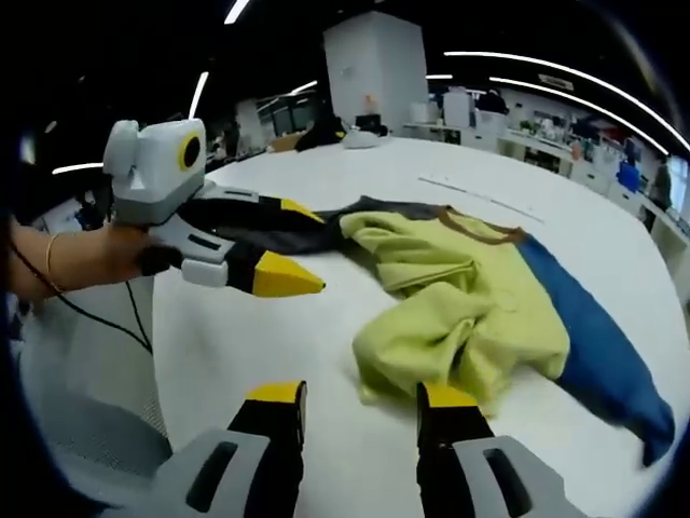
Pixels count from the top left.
What's the z-distance of the spot at pixel [390, 82] from the camera (cm)?
Answer: 225.8 centimetres.
I'm trying to figure out how much farther back the spot at pixel [319, 201] is than the spot at pixel [424, 362]. Any idea (cm)?
Answer: 30.1 centimetres.
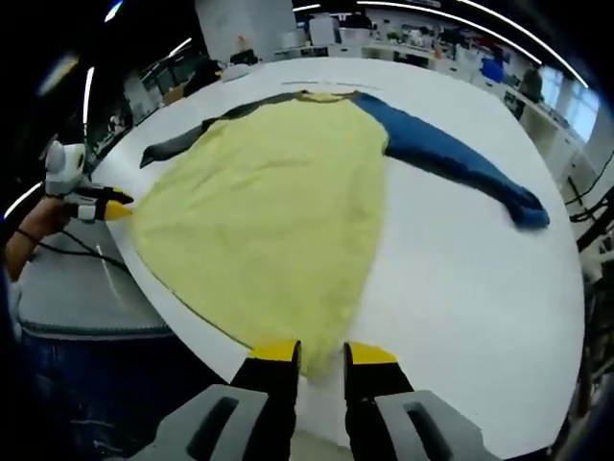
What's the z-distance of the spot at pixel [353, 303] from the camera (cm)?
Answer: 13.7 centimetres.
I'm trying to figure out how much farther back the spot at pixel [277, 155] is than the spot at pixel [429, 362]. Any idea (cm)?
Answer: 12.7 centimetres.
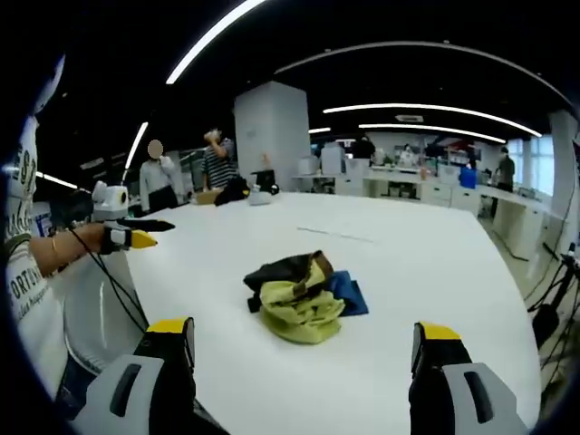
What's the z-distance of the spot at pixel [423, 107] from the camera (cm)?
Answer: 326.5 centimetres.
I'm trying to figure out how much farther back the spot at pixel [294, 188] is than the spot at pixel [179, 257]. Any idea (cm)?
Answer: 299.2 centimetres.
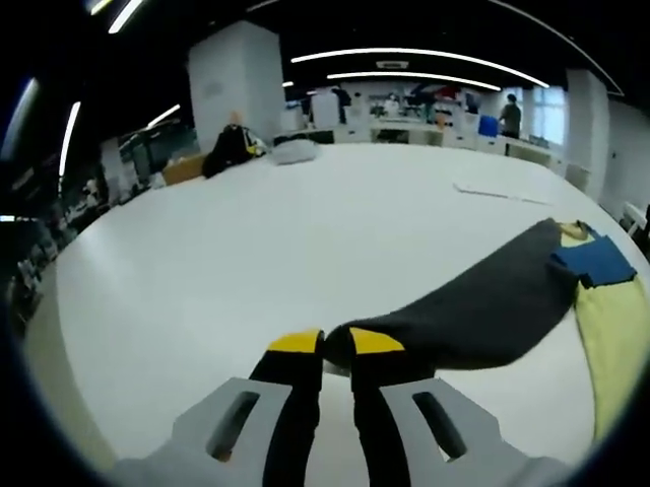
What's the z-distance of the spot at pixel [210, 276] from the camera (cm)?
Answer: 24.3 centimetres.
I'm trying to figure out how much farther back the spot at pixel [296, 117] is than the spot at pixel [307, 204]. Any idea (cm)?
Answer: 188.9 centimetres.
